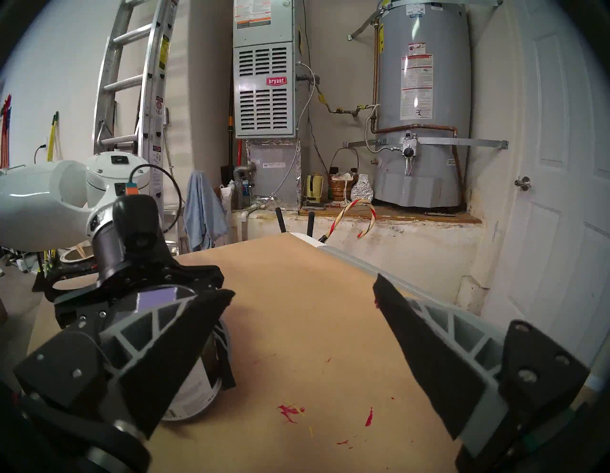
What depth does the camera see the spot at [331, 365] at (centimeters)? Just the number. 20.4
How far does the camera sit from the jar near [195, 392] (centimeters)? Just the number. 13.9
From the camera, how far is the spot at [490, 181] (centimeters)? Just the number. 121.9
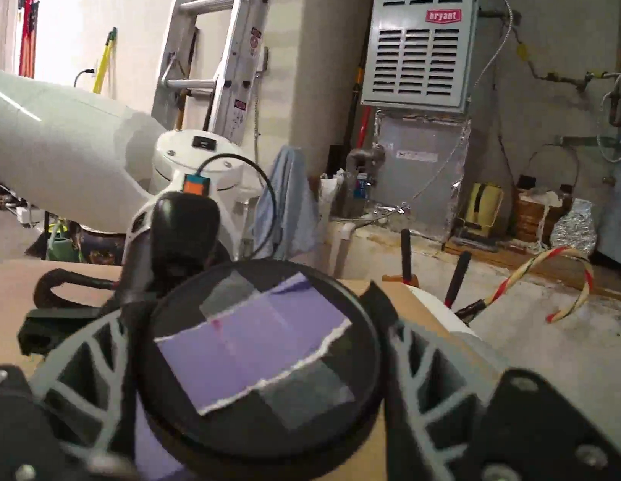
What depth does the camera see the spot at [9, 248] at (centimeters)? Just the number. 209.1
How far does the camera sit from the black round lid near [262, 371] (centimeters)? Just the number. 9.0
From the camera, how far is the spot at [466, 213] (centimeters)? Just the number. 143.3
